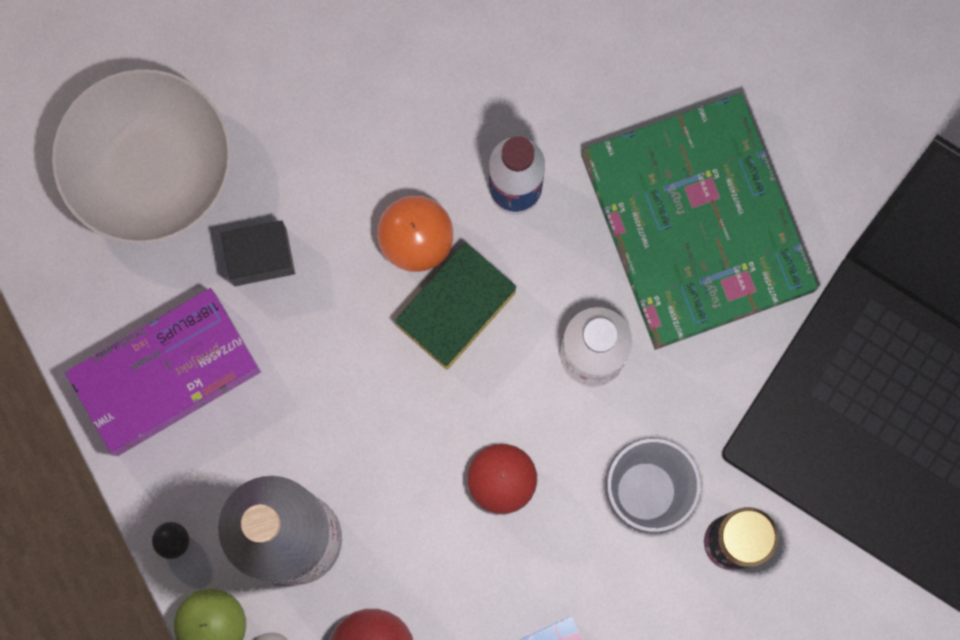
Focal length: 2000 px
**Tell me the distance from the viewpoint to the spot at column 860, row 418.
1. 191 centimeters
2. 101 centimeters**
1.

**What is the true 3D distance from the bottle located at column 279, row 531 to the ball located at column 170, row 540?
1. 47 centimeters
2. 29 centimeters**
2.

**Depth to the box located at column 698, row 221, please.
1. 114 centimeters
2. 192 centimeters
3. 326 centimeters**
2.

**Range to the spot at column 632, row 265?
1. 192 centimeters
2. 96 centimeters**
1.

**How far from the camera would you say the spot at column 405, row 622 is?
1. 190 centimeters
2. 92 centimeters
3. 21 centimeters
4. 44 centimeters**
1.

